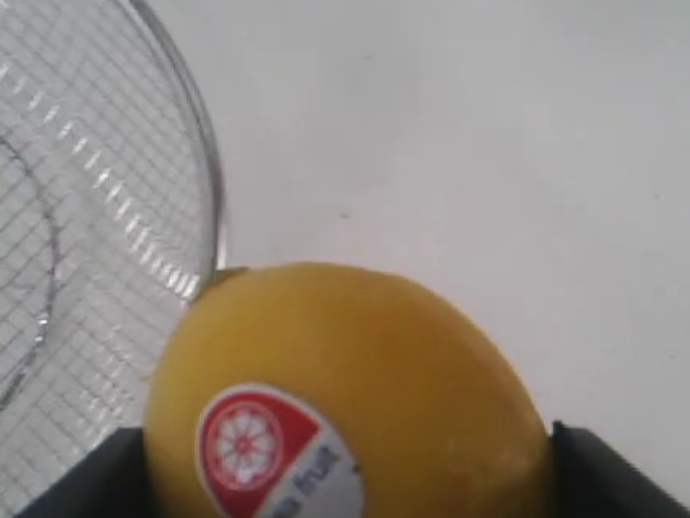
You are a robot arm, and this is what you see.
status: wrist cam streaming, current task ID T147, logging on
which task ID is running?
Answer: The current task ID is T147.
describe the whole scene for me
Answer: A yellow-orange fruit with a red and white sticker fills the lower middle of the view, between dark gripper fingers at the bottom edge. A wire mesh basket is partly visible on the left. The surface behind them is plain and whitish.
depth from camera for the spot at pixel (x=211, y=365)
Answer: about 9.9 centimetres
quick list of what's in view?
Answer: Stickered yellow-orange fruit, wire mesh basket, dark gripper fingers, whitish surface
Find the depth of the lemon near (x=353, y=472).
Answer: about 9.1 centimetres
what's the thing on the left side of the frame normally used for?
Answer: It's normally used for holding or draining food such as fruit and vegetables.
